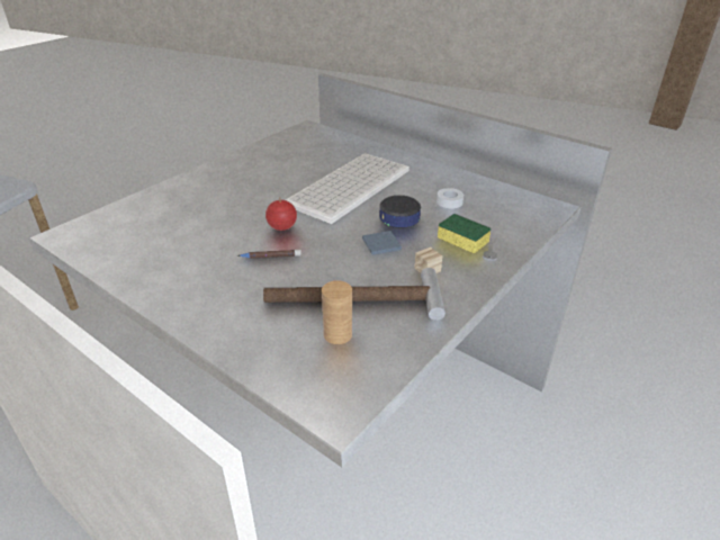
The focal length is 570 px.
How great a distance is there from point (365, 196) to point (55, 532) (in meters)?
1.030

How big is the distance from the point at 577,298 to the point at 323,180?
1.133 m

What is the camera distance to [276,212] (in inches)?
43.59

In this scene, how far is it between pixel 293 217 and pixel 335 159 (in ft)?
1.149

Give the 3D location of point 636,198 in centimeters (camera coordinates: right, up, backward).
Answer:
(124.7, 32.2, -257.0)

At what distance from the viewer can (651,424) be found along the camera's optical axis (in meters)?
1.543

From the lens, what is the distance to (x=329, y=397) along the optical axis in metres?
0.792

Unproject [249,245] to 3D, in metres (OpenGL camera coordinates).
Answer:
(-0.214, 0.047, -1.099)

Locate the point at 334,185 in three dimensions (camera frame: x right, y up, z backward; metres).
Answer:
(-0.056, 0.189, -1.269)

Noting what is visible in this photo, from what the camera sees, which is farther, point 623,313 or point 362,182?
point 623,313

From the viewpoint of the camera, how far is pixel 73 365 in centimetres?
66.5

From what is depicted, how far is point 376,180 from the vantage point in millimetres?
1287

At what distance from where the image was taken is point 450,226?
3.602ft

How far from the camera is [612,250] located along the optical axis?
222.9 cm

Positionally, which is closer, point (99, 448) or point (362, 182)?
point (99, 448)

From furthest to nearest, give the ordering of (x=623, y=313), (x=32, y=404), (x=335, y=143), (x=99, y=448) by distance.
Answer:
(x=623, y=313)
(x=335, y=143)
(x=32, y=404)
(x=99, y=448)

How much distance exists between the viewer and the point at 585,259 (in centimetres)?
217.8

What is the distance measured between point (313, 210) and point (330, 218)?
4.6cm

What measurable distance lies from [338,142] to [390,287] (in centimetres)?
66.7

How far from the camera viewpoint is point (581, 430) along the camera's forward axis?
1526 mm

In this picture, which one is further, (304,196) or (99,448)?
(304,196)

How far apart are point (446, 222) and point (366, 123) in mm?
586

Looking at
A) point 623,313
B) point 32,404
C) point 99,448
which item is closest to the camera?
point 99,448
